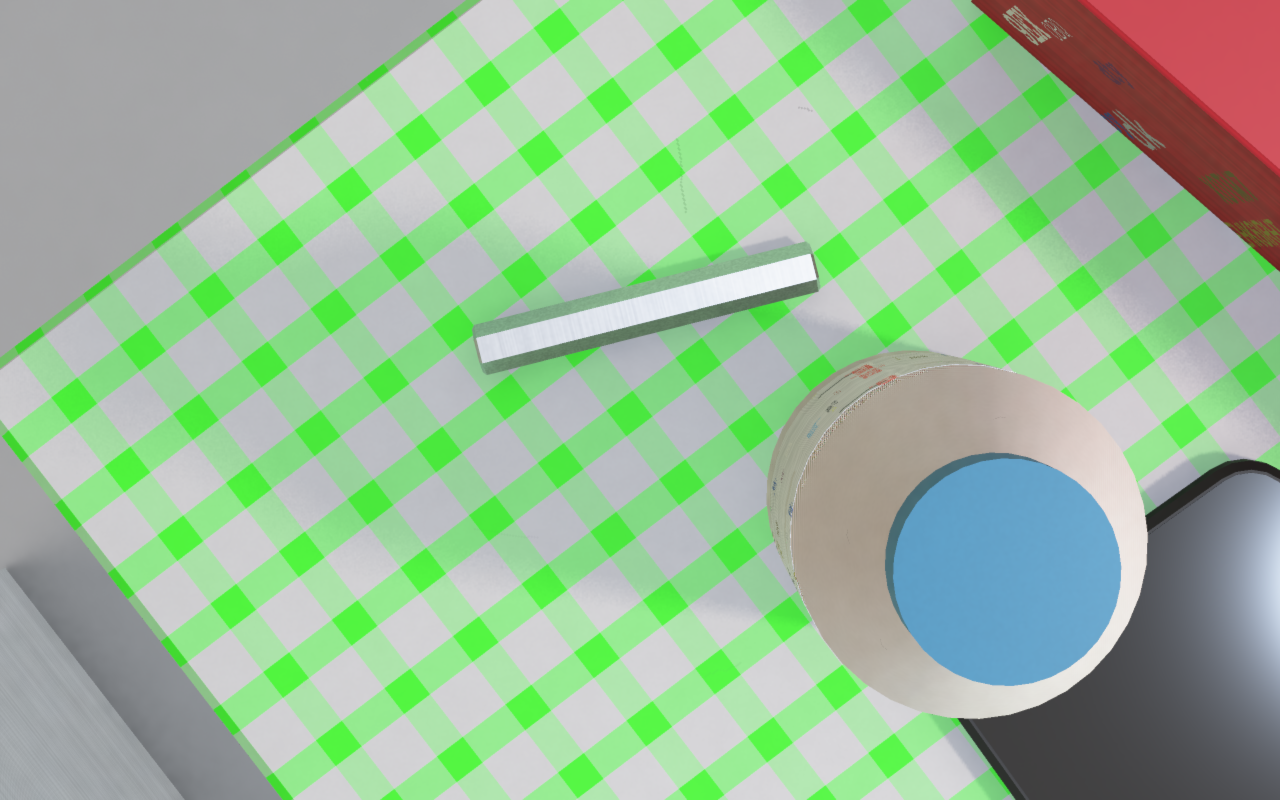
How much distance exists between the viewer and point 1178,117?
18.77 inches

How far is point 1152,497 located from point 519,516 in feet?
0.367

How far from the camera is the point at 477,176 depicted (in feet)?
1.750

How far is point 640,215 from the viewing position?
0.534 m

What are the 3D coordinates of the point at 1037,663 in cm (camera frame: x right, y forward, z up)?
(5.2, 39.9, -3.5)

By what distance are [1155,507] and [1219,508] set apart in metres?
0.013

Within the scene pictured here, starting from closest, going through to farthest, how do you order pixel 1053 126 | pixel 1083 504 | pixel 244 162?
1. pixel 1083 504
2. pixel 1053 126
3. pixel 244 162

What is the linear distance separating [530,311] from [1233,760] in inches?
5.74

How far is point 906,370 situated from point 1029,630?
0.072 meters

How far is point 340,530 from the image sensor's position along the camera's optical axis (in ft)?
1.758

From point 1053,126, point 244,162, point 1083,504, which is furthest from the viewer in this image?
point 244,162

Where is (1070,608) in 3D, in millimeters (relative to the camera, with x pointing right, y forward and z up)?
(57, 398, -27)

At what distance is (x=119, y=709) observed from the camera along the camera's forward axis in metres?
1.379

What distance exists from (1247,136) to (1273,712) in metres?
0.121

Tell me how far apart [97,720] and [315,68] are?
307mm

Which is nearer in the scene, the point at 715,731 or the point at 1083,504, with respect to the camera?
the point at 1083,504

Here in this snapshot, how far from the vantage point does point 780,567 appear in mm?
536

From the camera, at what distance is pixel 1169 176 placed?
53.4 centimetres

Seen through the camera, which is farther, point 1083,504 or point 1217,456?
point 1217,456

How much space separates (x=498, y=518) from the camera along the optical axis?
1.758ft

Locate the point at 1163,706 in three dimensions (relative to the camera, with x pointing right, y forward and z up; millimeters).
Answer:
(91, 529, -53)

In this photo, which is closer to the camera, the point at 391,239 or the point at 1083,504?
the point at 1083,504

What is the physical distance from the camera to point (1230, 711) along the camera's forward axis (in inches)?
20.84
